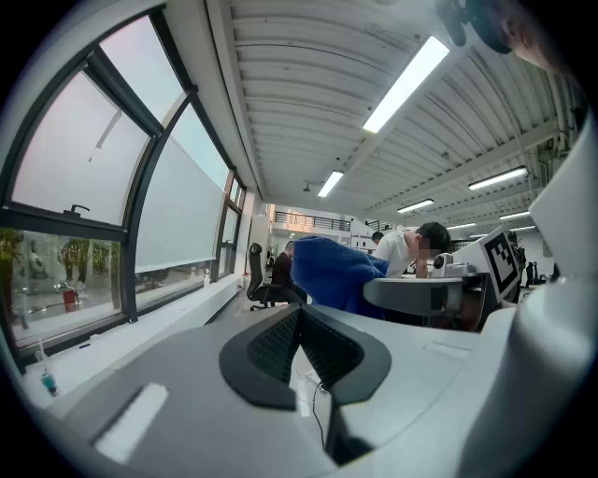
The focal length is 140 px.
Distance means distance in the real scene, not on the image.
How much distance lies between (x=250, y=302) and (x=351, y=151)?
3.29 metres

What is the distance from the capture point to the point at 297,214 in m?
4.67

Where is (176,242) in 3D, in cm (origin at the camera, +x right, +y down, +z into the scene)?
(-134.0, 6.2, 128.4)

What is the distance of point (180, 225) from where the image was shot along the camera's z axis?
52.45 inches

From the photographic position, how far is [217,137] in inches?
64.06

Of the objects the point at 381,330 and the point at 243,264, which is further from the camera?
the point at 243,264

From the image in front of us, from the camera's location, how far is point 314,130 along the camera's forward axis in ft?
5.88

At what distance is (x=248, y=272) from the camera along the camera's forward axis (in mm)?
3072

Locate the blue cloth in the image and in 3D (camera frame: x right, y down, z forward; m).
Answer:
[332, 272], at (0.034, 0.035, 0.134)

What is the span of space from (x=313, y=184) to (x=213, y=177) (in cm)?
242.6

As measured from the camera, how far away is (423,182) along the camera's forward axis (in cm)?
244.7

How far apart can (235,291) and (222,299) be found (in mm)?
700

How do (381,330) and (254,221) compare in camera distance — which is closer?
(381,330)

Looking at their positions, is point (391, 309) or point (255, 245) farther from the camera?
point (255, 245)

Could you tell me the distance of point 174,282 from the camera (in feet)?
4.18

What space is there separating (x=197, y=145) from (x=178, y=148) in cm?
37.1

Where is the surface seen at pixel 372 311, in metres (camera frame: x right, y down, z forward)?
(0.073, 0.073, 0.118)

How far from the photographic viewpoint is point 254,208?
3.60m
